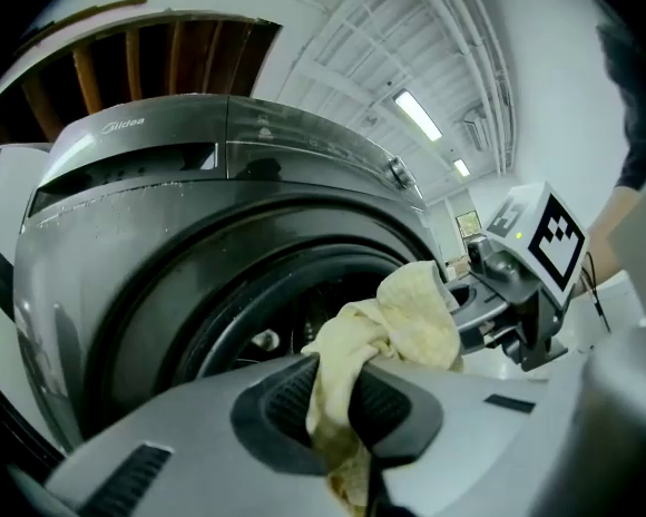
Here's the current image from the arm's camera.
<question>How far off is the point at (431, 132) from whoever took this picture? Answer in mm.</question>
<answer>1762</answer>
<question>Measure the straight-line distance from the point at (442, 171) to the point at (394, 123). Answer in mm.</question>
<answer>2290</answer>
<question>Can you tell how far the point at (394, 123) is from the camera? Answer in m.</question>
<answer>1.758</answer>
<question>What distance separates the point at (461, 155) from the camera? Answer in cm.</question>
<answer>268.1</answer>
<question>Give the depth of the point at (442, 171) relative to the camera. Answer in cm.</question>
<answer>313.7</answer>
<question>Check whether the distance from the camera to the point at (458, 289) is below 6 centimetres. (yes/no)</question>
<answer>no</answer>
